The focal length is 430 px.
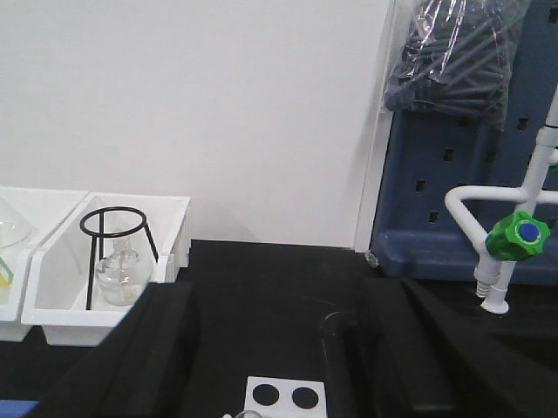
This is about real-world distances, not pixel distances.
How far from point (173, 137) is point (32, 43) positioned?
239mm

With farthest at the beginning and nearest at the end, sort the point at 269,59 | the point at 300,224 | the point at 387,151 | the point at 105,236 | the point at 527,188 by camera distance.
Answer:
the point at 300,224 → the point at 387,151 → the point at 269,59 → the point at 527,188 → the point at 105,236

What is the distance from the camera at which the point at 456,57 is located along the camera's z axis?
575 millimetres

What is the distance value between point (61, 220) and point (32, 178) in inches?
7.80

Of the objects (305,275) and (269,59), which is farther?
(305,275)

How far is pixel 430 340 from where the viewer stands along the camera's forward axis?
0.090m

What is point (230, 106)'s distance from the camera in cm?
68.3

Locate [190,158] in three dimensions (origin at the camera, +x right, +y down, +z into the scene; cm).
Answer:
(-14.9, -6.6, 71.9)

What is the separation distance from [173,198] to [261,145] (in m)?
0.166

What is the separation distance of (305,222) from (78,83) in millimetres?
428

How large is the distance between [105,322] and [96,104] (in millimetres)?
354

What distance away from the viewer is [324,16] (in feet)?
2.067

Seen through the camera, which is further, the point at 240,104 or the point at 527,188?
the point at 240,104

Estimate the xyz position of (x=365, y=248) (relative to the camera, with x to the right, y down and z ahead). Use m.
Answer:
(0.151, 0.091, 0.775)

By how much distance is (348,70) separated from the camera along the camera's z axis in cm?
66.2

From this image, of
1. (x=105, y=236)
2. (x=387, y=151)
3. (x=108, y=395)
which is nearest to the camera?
(x=108, y=395)

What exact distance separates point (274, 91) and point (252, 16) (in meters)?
0.111

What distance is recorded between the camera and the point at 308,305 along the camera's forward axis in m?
0.635

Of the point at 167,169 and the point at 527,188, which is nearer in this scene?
the point at 527,188

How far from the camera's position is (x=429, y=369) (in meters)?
0.082

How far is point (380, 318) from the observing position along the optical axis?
96mm

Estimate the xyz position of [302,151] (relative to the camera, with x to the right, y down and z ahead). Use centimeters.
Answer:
(3.7, -7.7, 71.4)

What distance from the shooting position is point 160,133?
0.700 m
